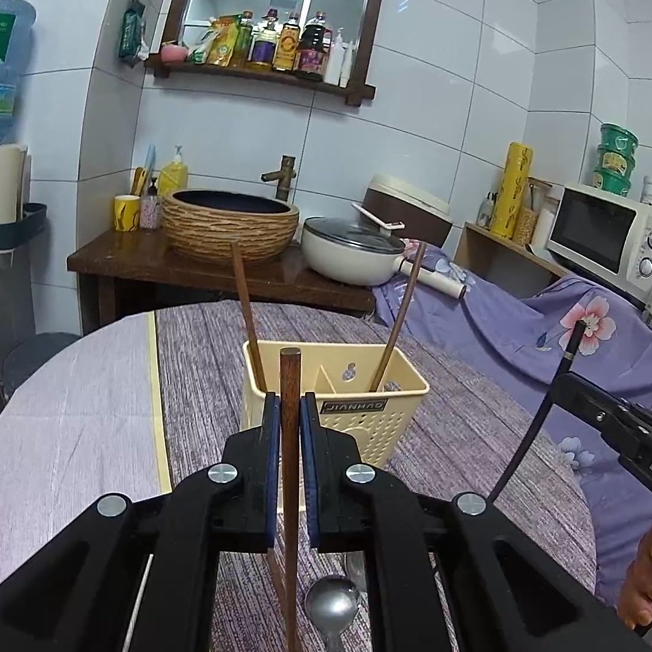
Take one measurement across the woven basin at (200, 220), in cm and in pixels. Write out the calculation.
True span ≈ 34.4 cm
Edge pixels: (162, 221), (293, 234)
Span in the image = √((293 − 162)² + (234 − 221)²) = 132 px
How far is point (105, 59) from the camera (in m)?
0.68
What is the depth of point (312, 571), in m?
0.25
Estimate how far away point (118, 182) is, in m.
1.02
